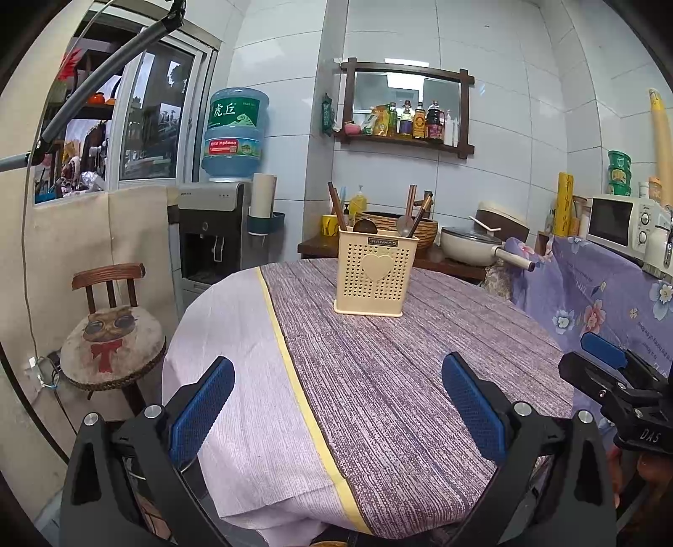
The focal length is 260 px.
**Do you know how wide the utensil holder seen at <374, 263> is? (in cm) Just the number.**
13.1

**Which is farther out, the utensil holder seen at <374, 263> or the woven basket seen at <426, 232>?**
woven basket

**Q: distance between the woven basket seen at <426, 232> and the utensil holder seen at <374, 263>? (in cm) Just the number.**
66.4

